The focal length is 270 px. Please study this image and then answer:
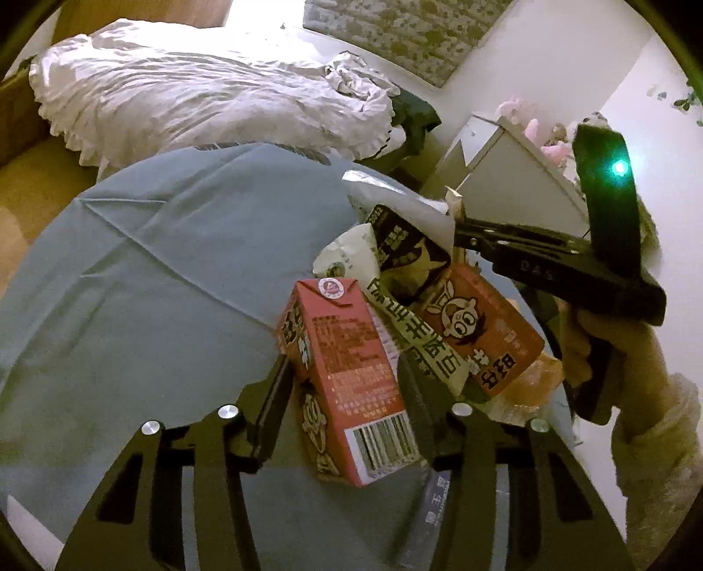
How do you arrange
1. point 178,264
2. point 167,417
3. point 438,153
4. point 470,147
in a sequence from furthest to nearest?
point 438,153
point 470,147
point 178,264
point 167,417

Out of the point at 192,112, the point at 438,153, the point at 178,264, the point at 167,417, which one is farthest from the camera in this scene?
the point at 438,153

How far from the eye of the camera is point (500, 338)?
158 millimetres

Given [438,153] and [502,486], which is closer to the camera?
[502,486]

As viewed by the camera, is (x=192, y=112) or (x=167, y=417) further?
(x=192, y=112)

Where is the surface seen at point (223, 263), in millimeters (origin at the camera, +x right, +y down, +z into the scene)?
(-74, -18, 151)

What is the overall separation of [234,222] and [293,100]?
18.96 inches

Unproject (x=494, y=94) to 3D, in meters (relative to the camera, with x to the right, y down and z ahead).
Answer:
(0.932, -1.253, 1.156)

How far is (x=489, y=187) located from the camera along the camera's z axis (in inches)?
23.63

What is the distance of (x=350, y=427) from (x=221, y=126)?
447 millimetres

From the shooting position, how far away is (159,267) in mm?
126

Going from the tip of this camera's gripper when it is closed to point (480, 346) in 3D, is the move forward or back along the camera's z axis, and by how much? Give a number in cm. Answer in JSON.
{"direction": "forward", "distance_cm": 3.5}

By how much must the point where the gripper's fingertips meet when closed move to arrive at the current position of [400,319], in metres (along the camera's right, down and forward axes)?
(0.028, -0.022, 0.006)

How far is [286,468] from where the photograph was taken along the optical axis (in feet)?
0.347

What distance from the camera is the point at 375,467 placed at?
8.2 cm

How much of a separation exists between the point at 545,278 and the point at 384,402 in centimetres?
9.9

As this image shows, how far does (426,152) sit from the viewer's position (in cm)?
158.7

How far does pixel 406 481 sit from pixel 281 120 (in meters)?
0.526

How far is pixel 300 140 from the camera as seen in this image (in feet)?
1.466

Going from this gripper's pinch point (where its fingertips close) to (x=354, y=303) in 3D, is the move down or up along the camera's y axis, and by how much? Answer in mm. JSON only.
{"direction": "up", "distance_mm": 31}

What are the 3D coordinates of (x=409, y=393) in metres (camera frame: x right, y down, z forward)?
(0.023, 0.037, 0.093)

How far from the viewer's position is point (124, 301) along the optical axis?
0.347ft

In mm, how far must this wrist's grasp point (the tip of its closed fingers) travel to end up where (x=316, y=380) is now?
37

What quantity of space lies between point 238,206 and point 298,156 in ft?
0.374

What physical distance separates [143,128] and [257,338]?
0.567 meters

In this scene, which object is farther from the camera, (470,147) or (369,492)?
(470,147)

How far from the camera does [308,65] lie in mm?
1097
